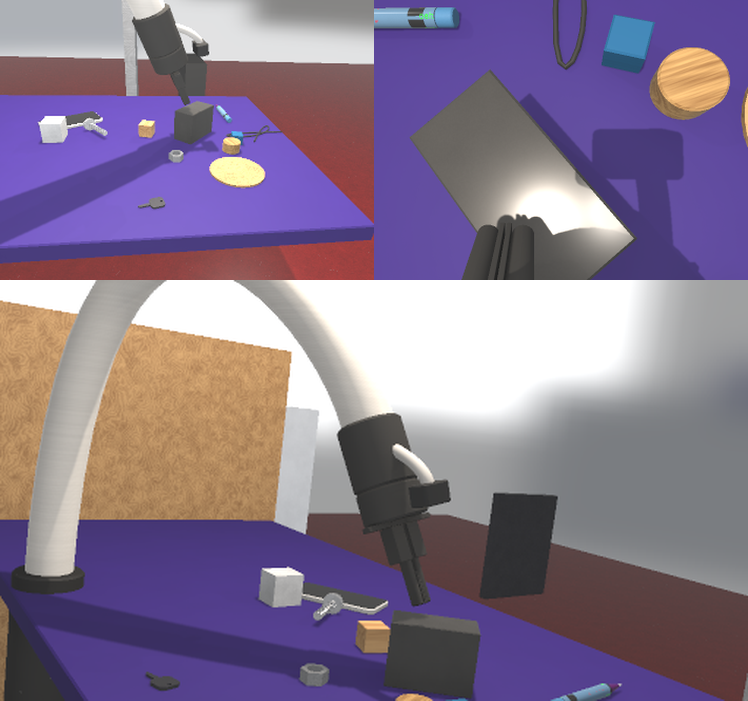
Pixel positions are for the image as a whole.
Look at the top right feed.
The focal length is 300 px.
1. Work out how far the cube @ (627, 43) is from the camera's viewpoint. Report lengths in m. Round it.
Around 0.18 m.
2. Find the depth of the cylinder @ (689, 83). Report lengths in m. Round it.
About 0.17 m from the camera.
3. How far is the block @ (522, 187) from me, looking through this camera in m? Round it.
It's 0.12 m away.
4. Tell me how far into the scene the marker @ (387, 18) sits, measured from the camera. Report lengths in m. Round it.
Its depth is about 0.21 m.
